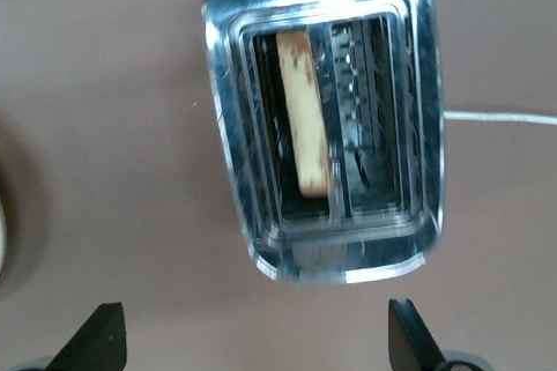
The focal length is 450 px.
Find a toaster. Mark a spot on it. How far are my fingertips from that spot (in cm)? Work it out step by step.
Where the fingertips would meet: pixel (257, 309), depth ~ 16.4 cm
Toaster: pixel (320, 98), depth ~ 29.7 cm
Ahead = object depth - fingertip depth = 29.7 - 16.4 = 13.3 cm
Right of the fingertips ~ 3.3 cm
Down from the fingertips ~ -9.1 cm
Distance = sqrt(ahead**2 + right**2 + down**2) = sqrt(13.3**2 + 3.3**2 + (-9.1)**2) = 16.4 cm
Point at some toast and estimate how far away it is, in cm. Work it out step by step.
Pixel: (303, 112)
Opposite edges: (291, 30), (318, 197)
Span in pixels = sqrt((318 - 291)**2 + (197 - 30)**2) = 169 px
True span ~ 11.5 cm
Depth = focal length * true span / span in pixels = 450 * 11.5 / 169 = 30.6 cm
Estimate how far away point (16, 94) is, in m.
0.495
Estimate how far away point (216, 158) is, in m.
0.509
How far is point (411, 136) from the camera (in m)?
0.313
